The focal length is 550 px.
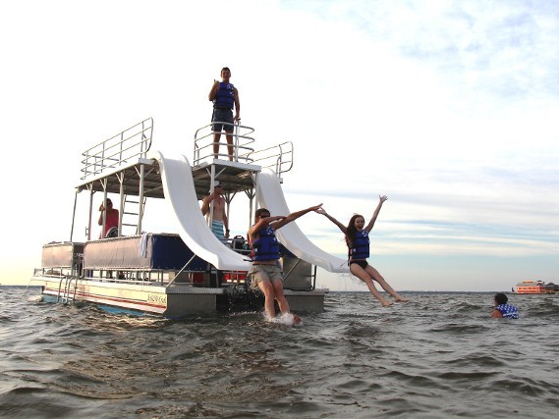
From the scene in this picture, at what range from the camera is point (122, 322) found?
1216cm

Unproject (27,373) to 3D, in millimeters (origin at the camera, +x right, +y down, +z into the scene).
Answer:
(-2911, 1899, 6346)

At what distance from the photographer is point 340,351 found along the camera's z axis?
7.75 metres

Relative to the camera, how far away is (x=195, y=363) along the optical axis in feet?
22.6

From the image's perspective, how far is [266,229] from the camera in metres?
11.1

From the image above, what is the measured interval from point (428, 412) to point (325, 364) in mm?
2168

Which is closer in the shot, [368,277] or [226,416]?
[226,416]

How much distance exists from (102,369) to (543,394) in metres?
4.86

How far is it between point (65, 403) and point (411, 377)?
360cm

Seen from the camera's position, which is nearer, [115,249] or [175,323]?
[175,323]

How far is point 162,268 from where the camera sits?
12669 mm

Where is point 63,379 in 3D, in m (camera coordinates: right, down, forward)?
(-2.35, 1.85, 5.98)

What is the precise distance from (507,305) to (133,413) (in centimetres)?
1160

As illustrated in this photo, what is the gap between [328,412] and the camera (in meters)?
4.72

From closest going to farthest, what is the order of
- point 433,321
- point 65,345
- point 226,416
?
point 226,416
point 65,345
point 433,321

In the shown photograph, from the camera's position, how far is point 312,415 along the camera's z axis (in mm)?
4628

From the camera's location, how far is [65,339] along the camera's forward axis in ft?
30.7

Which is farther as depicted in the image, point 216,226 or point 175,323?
point 216,226

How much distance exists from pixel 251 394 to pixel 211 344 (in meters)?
3.10

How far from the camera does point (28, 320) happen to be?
527 inches

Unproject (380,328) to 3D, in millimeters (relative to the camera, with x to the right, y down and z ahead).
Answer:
(1970, 2316, 10746)

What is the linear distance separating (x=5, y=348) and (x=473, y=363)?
6.85 metres

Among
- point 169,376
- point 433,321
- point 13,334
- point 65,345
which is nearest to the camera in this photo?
point 169,376
